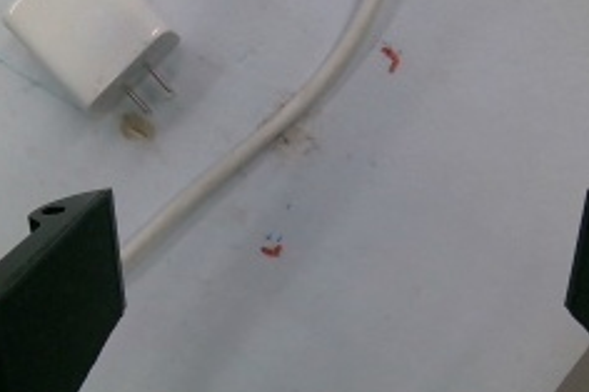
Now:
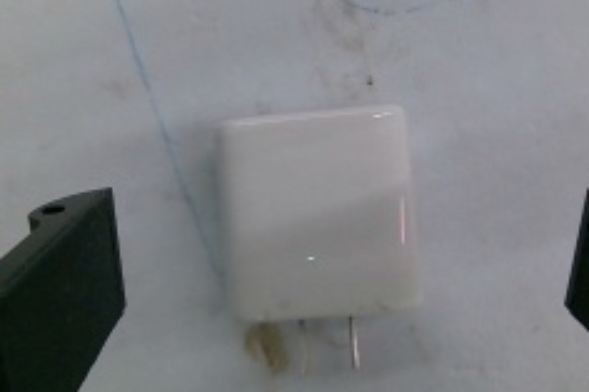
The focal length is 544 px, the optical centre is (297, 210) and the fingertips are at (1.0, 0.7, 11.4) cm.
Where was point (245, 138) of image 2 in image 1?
[21, 16]
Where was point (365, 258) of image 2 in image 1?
[121, 27]
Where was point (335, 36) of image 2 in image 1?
out of view
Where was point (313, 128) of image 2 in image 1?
out of view
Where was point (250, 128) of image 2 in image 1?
[18, 9]
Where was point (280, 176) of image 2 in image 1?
[52, 20]
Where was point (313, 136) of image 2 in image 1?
out of view
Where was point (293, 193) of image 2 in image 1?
[64, 24]
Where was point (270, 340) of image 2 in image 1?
[136, 124]
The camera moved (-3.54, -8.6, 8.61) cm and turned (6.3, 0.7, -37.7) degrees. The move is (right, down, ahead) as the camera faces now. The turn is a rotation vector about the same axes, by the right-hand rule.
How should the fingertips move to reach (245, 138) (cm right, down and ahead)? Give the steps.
In image 1: (21, 16)
Lens distortion: small
Without the rotation = (21, 16) rotated by (-6.3, -0.7, 37.7) degrees = (177, -46)
Disparity in y = -46 − 138 = -184 px
Pixels from centre = -46 − 210 = -256 px
Depth = (focal length × move down − pixels from centre × move ahead) ÷ disparity = (544 × (-8.6) − (-256) × 8.61) ÷ (-184) = (-4678.4 − (-2204.16)) ÷ (-184) = -2474.24 ÷ (-184) = 13.4 cm
Right of the camera = (x − centre x) × depth ÷ focal length = (245 − 297) × 13.4 ÷ 544 = -1.3 cm
Down from the camera = (y − centre y) × depth ÷ focal length = (138 − 210) × 13.4 ÷ 544 = -1.8 cm
From the fingertips = (right, down, depth) − fingertips = (-1.3, -1.8, 13.4) − (1.0, 0.7, 11.4) = (-2.3, -2.5, 2.0) cm
Between the fingers? no
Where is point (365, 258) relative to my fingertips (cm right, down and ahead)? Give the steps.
In image 1: (121, 27)
Lens distortion: small
Without the rotation = (121, 27) rotated by (-6.3, -0.7, 37.7) degrees = (246, 19)
Disparity in y = 19 − 258 = -239 px
Pixels from centre = 19 − 210 = -191 px
Depth = (focal length × move down − pixels from centre × move ahead) ÷ disparity = (544 × (-8.6) − (-191) × 8.61) ÷ (-239) = (-4678.4 − (-1644.51)) ÷ (-239) = -3033.89 ÷ (-239) = 12.7 cm
Right of the camera = (x − centre x) × depth ÷ focal length = (365 − 297) × 12.7 ÷ 544 = 1.6 cm
Down from the camera = (y − centre y) × depth ÷ focal length = (258 − 210) × 12.7 ÷ 544 = 1.1 cm
From the fingertips = (right, down, depth) − fingertips = (1.6, 1.1, 12.7) − (1.0, 0.7, 11.4) = (0.6, 0.4, 1.3) cm
Between the fingers? maybe
